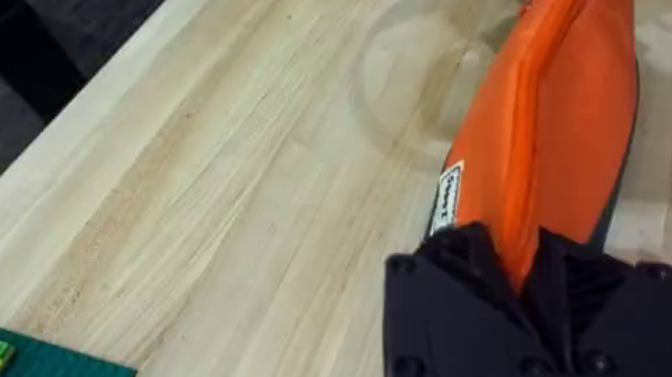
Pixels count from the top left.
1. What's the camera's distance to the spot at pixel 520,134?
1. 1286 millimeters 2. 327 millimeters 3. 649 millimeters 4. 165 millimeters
4.
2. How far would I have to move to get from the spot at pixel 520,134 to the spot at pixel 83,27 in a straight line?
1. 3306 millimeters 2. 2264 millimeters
2.
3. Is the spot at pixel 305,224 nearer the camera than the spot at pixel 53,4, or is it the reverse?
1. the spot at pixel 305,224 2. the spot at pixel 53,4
1.
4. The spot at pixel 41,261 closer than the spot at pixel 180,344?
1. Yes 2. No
2.
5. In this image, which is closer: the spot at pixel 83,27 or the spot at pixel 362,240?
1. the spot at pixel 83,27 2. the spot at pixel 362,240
2.
